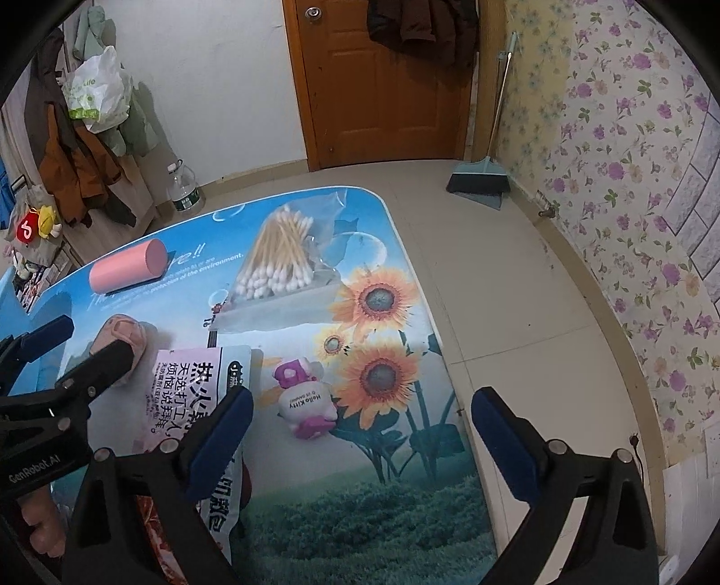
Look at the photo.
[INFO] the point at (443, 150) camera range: 1341 millimeters
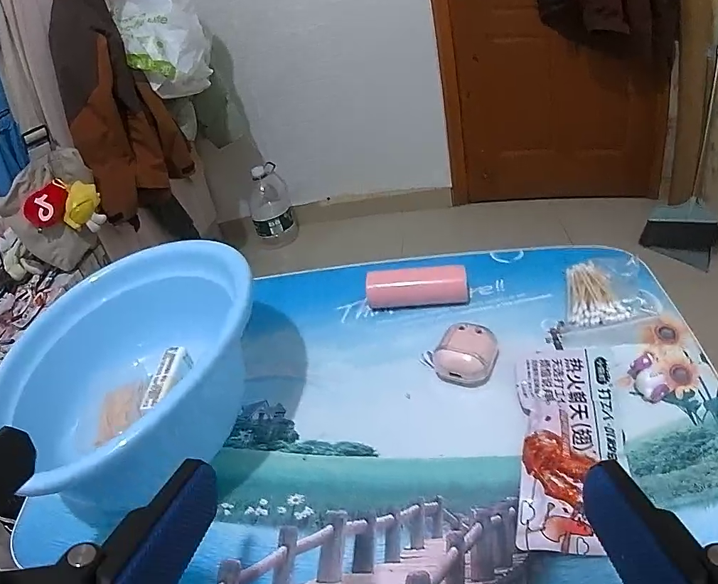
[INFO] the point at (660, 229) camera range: 1192 millimeters
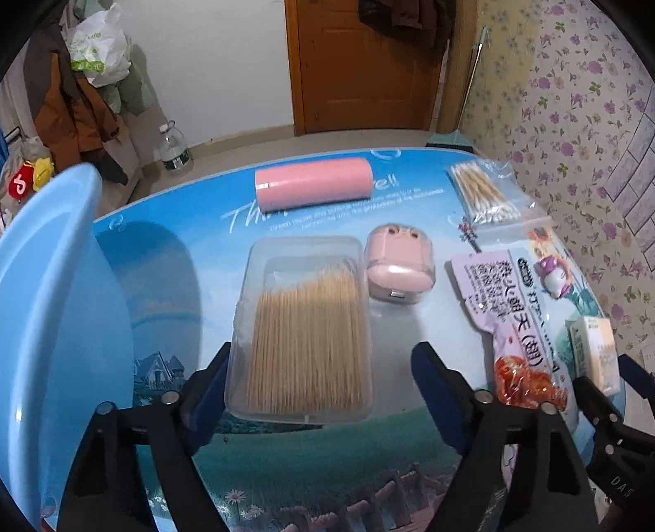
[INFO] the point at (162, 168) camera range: 1232 millimeters
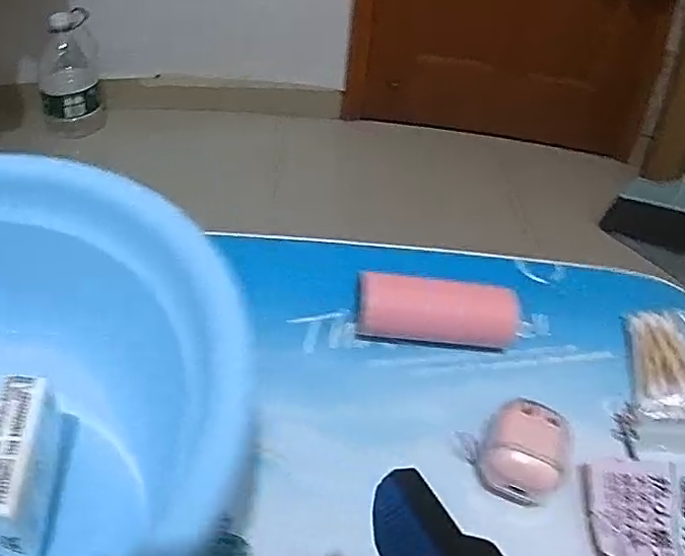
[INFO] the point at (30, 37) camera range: 1404 millimeters
